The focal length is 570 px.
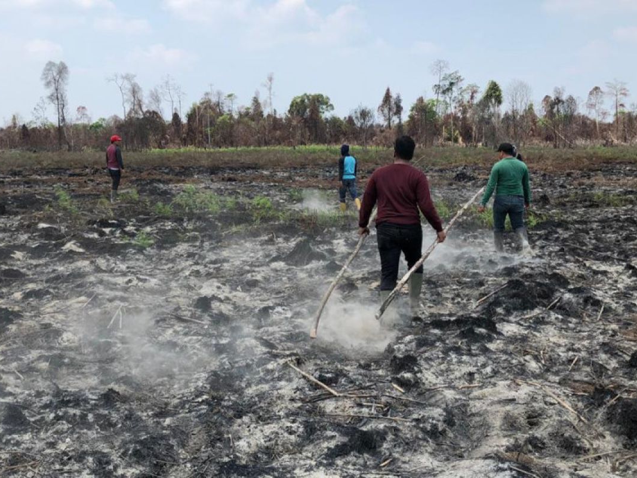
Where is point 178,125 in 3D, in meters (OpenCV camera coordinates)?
(-9.75, -7.90, 39.80)

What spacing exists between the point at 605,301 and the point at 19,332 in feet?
18.8

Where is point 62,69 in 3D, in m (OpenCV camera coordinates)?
(-17.25, -11.43, 38.65)

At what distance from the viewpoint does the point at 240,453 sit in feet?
11.2

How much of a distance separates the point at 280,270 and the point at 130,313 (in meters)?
2.28

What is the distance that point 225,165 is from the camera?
24.0m

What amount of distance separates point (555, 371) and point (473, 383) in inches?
27.2

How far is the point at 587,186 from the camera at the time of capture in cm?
1466

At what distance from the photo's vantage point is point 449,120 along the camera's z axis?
125ft

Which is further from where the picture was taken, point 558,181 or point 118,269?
point 558,181

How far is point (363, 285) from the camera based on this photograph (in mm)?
6806

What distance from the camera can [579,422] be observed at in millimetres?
3534

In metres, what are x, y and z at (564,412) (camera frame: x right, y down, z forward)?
(1.60, 1.13, 3.65)

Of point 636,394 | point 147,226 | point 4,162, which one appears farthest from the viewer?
point 4,162

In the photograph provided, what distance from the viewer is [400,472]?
3.13 meters

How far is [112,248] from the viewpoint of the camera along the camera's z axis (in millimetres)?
8518

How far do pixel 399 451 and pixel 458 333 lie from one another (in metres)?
1.91

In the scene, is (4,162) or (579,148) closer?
(4,162)

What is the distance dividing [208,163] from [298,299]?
65.3ft

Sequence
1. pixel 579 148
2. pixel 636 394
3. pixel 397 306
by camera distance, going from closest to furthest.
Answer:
pixel 636 394
pixel 397 306
pixel 579 148

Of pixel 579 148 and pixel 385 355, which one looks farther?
pixel 579 148

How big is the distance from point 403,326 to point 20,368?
3300mm

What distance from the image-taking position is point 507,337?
5029 mm
